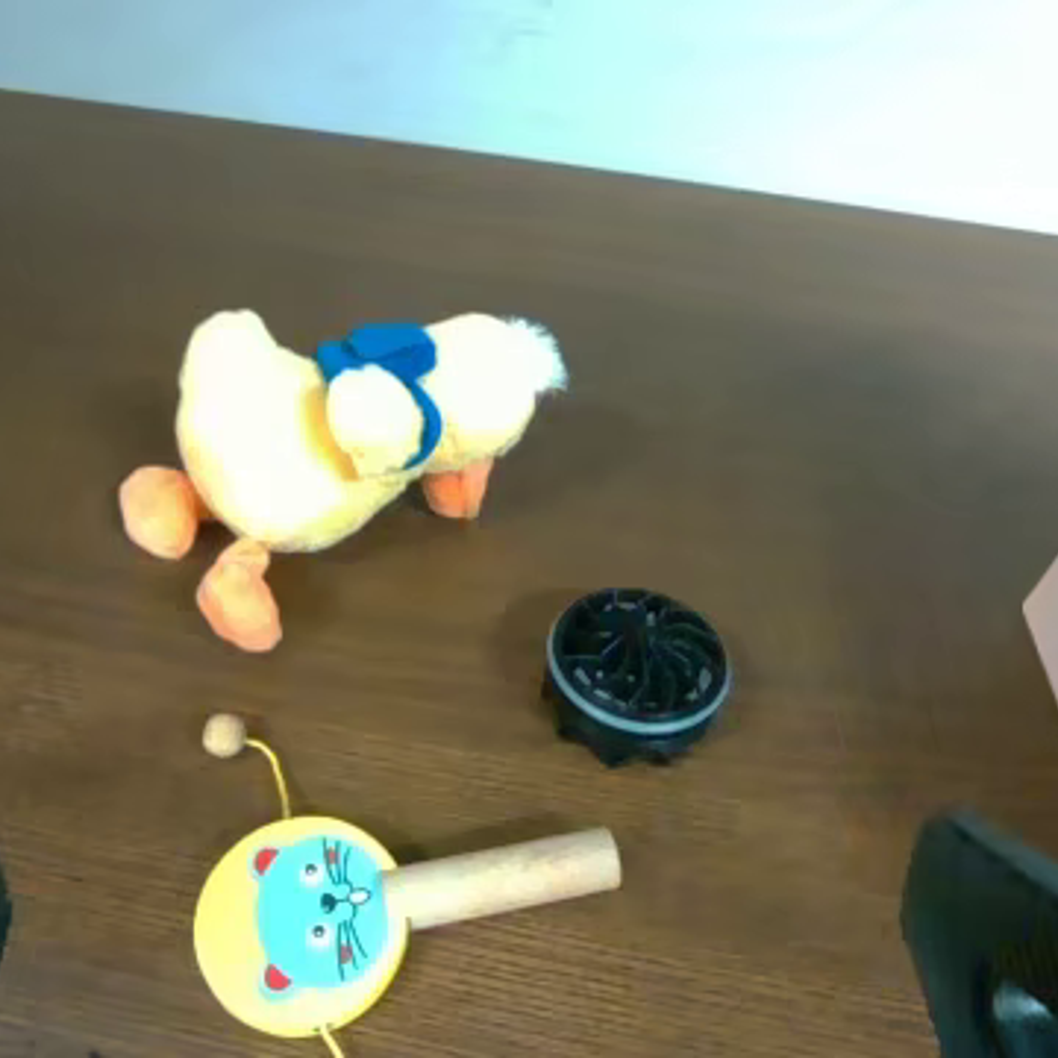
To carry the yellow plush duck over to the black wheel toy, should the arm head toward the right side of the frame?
yes
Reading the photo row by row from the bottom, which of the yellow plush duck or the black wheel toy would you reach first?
the black wheel toy
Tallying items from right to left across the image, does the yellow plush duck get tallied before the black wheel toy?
no
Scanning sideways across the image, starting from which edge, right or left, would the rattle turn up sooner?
left
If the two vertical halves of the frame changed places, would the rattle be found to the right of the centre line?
yes
